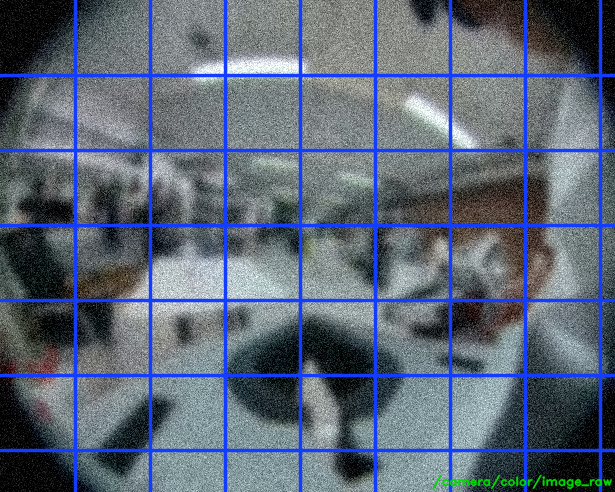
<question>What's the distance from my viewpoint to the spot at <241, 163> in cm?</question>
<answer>433</answer>
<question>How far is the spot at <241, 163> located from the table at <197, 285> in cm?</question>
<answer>506</answer>
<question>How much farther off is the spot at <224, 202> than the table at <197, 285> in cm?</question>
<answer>330</answer>
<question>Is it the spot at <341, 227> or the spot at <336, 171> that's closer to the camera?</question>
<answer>spot at <336, 171></answer>
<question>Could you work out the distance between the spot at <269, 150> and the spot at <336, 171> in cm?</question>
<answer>212</answer>
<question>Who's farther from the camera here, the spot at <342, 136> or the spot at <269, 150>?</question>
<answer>spot at <269, 150></answer>
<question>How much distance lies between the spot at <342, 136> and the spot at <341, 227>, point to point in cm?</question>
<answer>393</answer>
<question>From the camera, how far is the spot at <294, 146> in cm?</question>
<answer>289</answer>
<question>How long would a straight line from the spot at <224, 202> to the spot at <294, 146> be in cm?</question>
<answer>257</answer>
